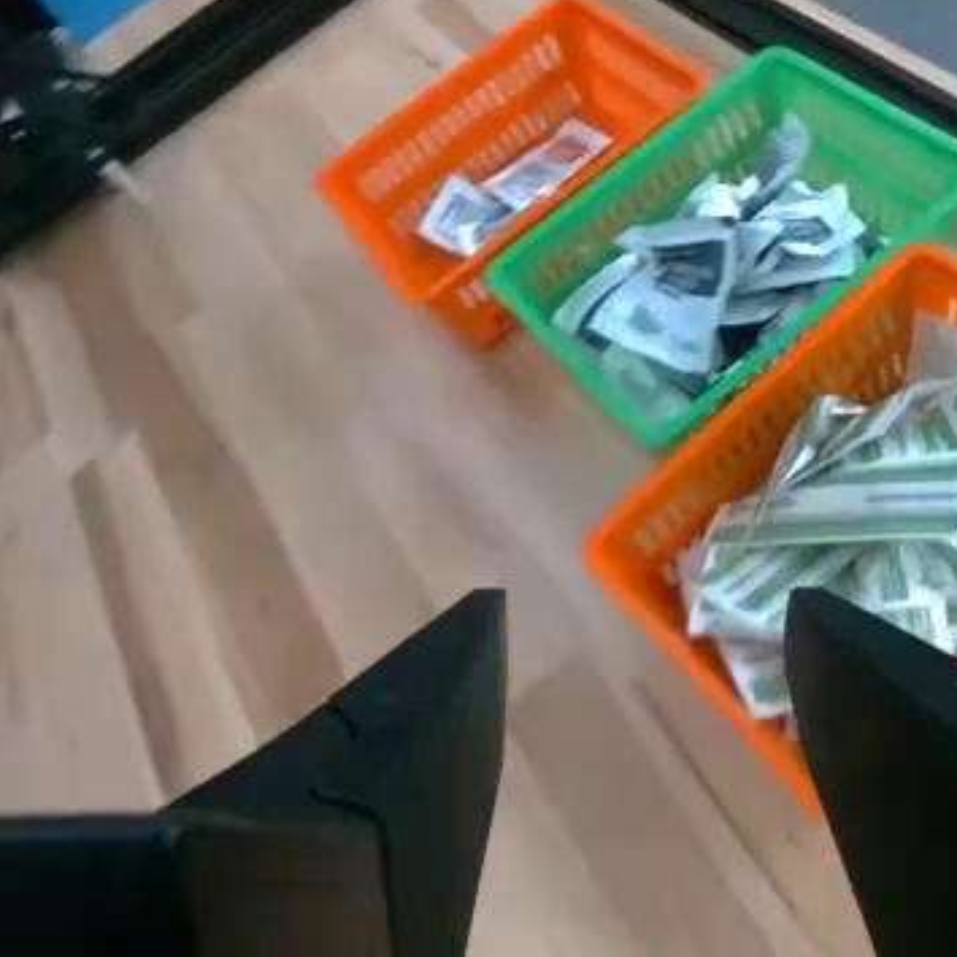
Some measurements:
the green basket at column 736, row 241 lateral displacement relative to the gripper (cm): right 4
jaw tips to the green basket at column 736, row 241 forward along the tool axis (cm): 21
